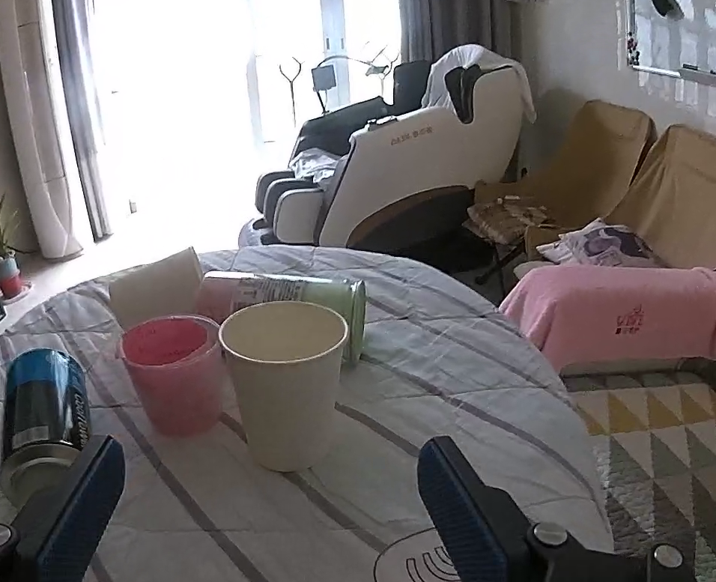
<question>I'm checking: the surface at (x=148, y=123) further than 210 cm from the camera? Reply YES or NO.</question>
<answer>YES</answer>
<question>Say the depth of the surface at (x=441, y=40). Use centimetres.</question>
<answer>Around 233 cm</answer>
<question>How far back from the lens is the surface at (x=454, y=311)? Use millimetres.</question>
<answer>Around 442 mm</answer>
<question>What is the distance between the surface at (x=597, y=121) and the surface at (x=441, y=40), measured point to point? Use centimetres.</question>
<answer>Around 107 cm</answer>
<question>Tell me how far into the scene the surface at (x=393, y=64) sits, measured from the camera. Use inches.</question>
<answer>Around 95 in</answer>
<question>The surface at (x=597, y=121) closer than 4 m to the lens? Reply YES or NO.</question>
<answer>YES</answer>
